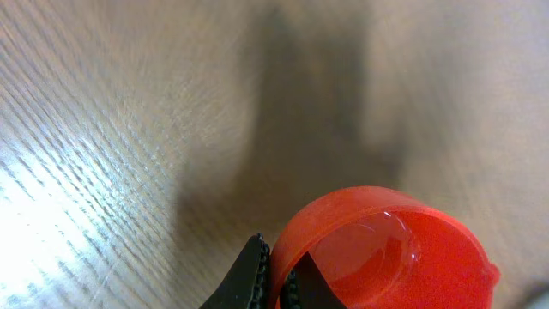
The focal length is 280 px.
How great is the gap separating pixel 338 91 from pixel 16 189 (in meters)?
0.14

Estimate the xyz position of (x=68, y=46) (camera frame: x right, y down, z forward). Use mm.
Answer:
(-80, -41, 105)

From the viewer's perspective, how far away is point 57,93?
0.343 ft

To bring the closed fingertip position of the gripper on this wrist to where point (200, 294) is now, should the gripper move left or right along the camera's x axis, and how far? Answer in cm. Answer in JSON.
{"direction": "left", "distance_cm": 3.3}

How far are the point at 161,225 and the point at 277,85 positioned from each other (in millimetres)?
82

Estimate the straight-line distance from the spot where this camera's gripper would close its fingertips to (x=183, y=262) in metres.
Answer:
0.05

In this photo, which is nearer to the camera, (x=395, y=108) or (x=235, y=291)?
(x=235, y=291)

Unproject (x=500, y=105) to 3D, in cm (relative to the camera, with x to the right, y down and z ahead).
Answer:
(15.9, -3.5, 19.5)

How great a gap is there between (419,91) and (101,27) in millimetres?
167

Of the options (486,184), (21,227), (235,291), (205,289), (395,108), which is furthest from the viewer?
(486,184)

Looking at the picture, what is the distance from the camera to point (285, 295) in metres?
0.07

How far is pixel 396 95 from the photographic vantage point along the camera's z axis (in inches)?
6.37

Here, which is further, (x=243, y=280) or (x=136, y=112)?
(x=136, y=112)

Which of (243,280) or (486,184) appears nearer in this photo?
(243,280)

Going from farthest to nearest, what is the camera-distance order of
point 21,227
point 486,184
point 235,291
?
point 486,184 > point 21,227 > point 235,291

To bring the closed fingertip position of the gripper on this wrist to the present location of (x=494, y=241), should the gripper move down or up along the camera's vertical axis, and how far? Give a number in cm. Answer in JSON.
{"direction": "down", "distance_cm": 2.8}

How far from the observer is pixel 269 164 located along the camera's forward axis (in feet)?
0.44

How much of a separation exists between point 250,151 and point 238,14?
0.209 feet

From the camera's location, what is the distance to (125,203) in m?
0.11

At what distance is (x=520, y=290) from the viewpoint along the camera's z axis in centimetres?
20.7

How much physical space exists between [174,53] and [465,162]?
188 mm

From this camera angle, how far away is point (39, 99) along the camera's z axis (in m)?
0.10

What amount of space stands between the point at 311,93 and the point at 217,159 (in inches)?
2.28

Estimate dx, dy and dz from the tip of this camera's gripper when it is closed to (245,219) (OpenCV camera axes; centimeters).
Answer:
(-1.4, -0.3, 3.6)

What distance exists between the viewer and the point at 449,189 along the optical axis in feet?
0.59

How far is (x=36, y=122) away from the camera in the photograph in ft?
0.34

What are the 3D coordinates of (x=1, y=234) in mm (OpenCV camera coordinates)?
(-99, 29, 99)
